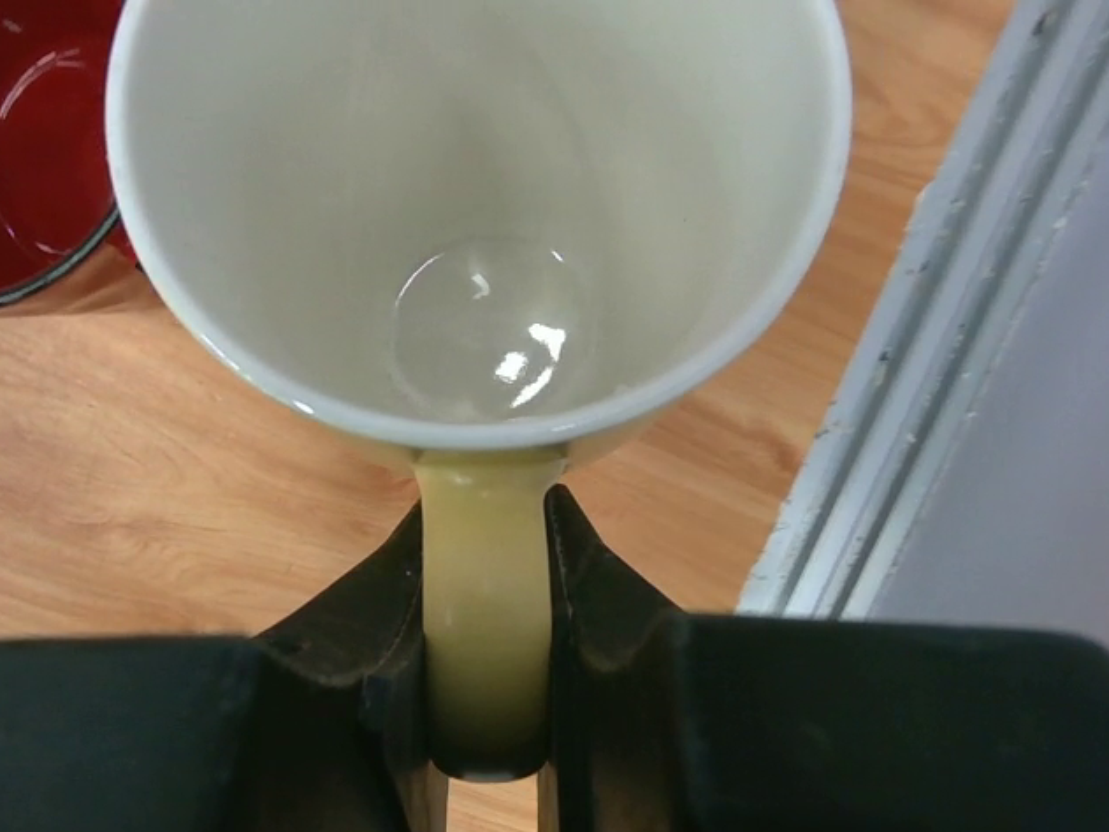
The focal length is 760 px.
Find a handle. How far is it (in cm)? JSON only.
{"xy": [487, 584], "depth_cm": 8.8}
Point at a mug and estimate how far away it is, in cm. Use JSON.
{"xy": [477, 203], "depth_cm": 16.0}
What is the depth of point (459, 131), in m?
0.142
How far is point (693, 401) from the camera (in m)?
0.241
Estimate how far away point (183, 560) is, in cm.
24.1
